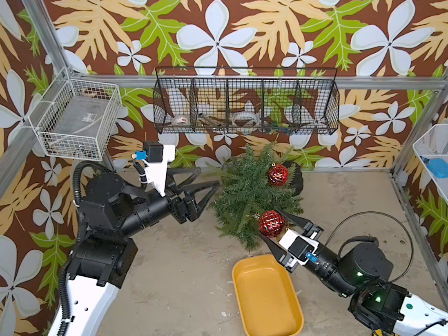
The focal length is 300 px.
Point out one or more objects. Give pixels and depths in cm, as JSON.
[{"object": "red faceted ball ornament", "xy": [278, 175], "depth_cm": 72.5}, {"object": "yellow plastic tray", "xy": [258, 281], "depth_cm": 91.6}, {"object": "white tape roll", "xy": [243, 117], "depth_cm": 100.5}, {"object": "black tree pot", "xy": [297, 182], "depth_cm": 111.0}]
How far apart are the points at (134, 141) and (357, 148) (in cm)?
87.5
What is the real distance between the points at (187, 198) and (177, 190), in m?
0.102
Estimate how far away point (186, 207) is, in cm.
52.3
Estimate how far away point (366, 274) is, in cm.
46.7
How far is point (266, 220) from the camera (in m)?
0.582
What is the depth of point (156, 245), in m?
1.015
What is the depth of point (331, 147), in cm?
118.6
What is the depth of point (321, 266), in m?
0.547
